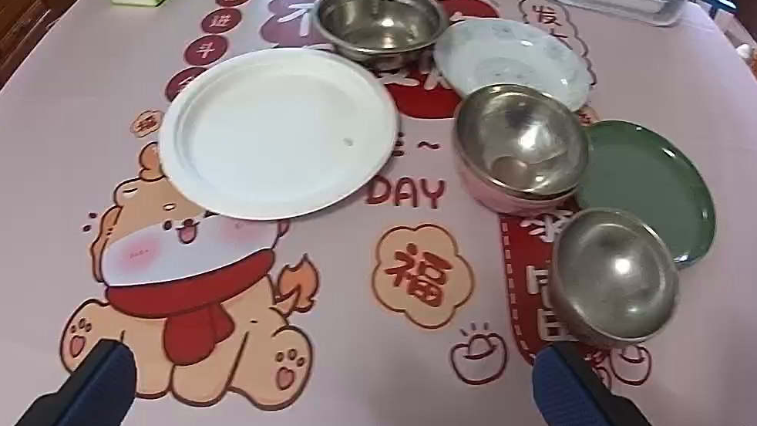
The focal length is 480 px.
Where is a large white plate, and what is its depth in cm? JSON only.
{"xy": [274, 135], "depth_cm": 45.9}
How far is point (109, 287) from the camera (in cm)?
36.9
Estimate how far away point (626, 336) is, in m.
0.280
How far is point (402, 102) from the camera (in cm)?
48.4
